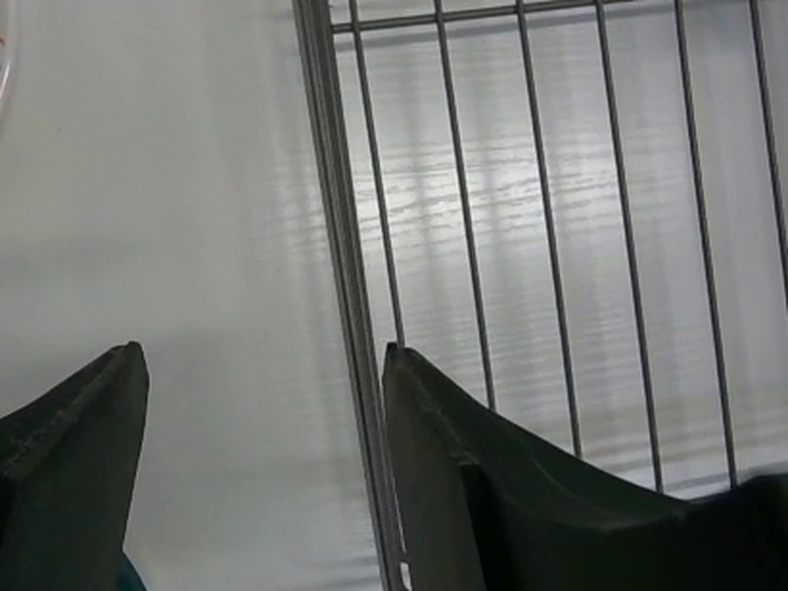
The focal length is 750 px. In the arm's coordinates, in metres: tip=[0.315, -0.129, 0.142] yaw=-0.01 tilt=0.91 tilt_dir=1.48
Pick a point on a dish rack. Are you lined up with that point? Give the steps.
Dish rack: at (758, 252)
Going straight down, the gripper lands at: (238, 334)
Gap right in the picture ≈ 0.213 m
Gap up in the picture ≈ 0.030 m
Picture right, in the arm's axes = (cos(yaw), sin(yaw)) = (cos(-0.01), sin(-0.01)) = (1.000, -0.010)
Picture up, in the arm's axes = (-sin(yaw), cos(yaw)) = (0.010, 1.000)
Move = gap right × picture right + gap up × picture up = 0.213 × (1.000, -0.010) + 0.030 × (0.010, 1.000) = (0.213, 0.028) m
Target = tip + move = (0.315, -0.129) + (0.213, 0.028) = (0.528, -0.101) m
Length of the move = √(0.213² + 0.028²) = 0.215 m
Lined up (within 0.02 m)? 0.215 ≥ 0.02, so no
